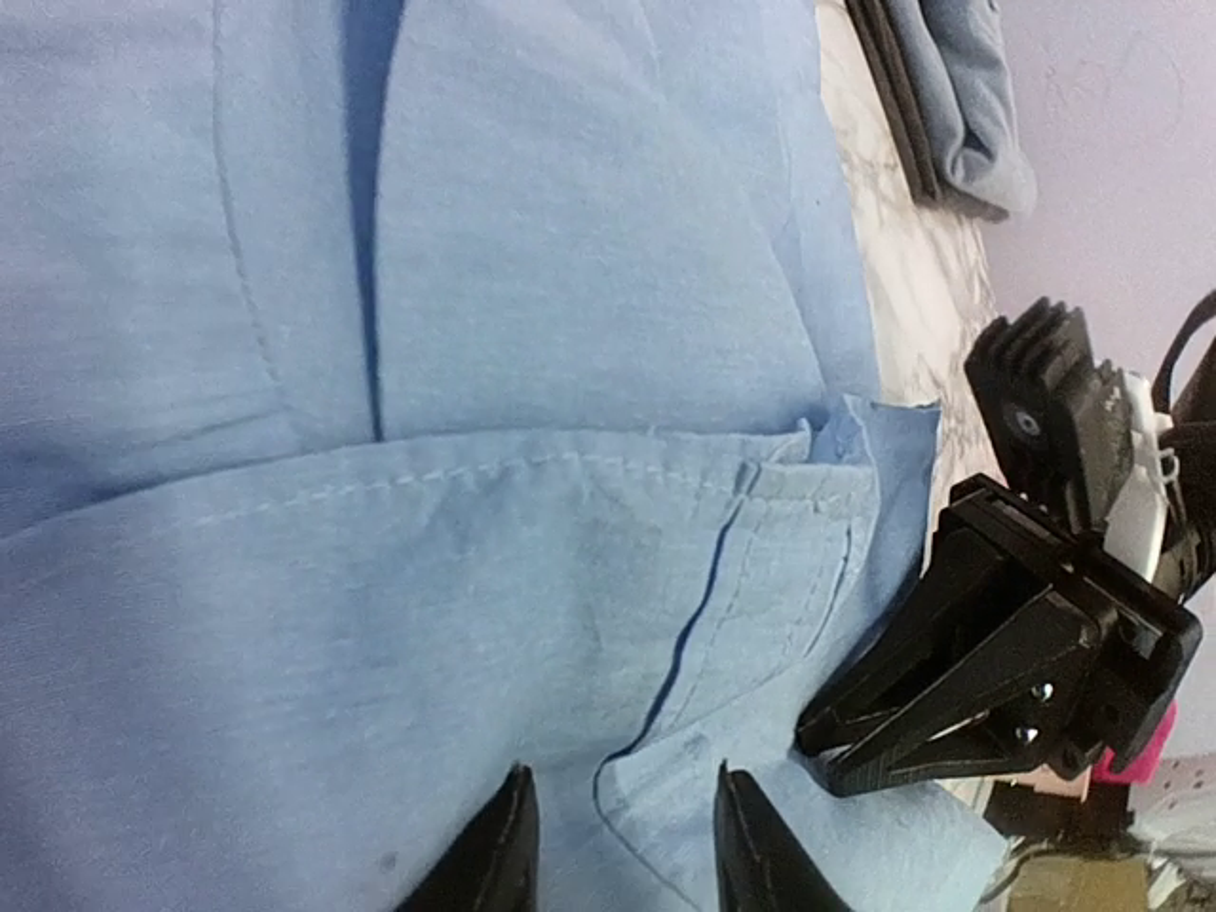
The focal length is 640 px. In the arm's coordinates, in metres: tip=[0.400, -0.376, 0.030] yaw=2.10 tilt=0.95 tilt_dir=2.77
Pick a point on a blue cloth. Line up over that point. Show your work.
Blue cloth: pixel (952, 38)
Spot straight below the gripper: (567, 781)
Error right in the picture: about 0.257 m
Error up in the picture: about 0.321 m
Picture right, in the arm's axes = (cos(yaw), sin(yaw)) = (cos(2.10), sin(2.10)) = (-0.505, 0.863)
Picture up, in the arm's axes = (-sin(yaw), cos(yaw)) = (-0.863, -0.505)
Move = error right * picture right + error up * picture up = 0.257 * (-0.505, 0.863) + 0.321 * (-0.863, -0.505) = (-0.407, 0.060) m
New position = tip + move = (0.400, -0.376) + (-0.407, 0.060) = (-0.007, -0.316) m
Length of the move = sqrt((-0.407)^2 + 0.060^2) = 0.411 m
Already lined up (within 0.02 m)? 0.411 >= 0.02, so no
